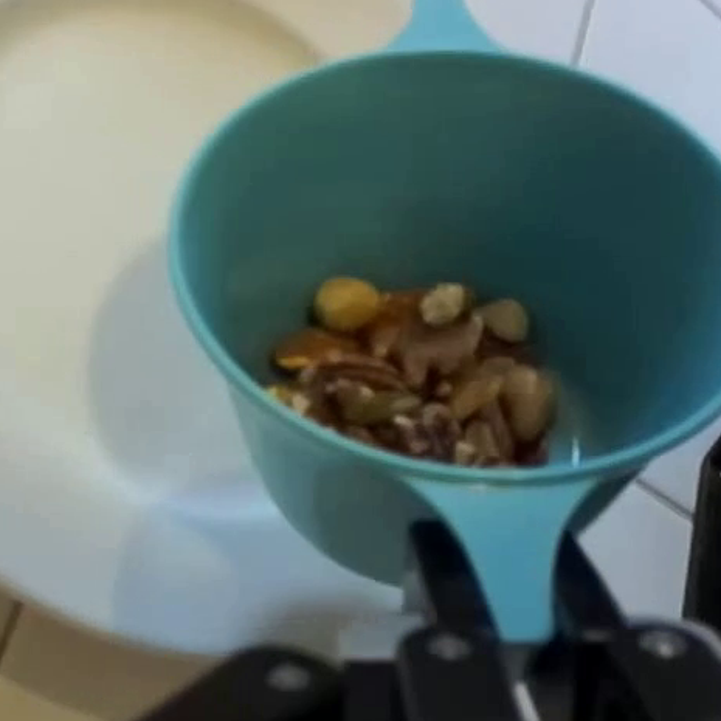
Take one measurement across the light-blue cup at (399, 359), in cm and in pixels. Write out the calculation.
Real span ≈ 9.4 cm
Endpoints: (278, 507), (622, 89)
Span in the image = √((622 − 278)² + (507 − 89)²) = 541 px
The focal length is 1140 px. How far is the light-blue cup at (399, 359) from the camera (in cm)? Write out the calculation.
Depth = focal length × real span ÷ span in the image = 1140 × 9.4 ÷ 541 = 19.8 cm
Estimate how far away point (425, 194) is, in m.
0.221
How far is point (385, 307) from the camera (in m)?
0.232
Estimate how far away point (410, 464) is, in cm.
15.9
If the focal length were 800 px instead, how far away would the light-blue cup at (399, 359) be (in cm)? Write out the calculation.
Depth = focal length × real span ÷ span in the image = 800 × 9.4 ÷ 541 = 13.9 cm
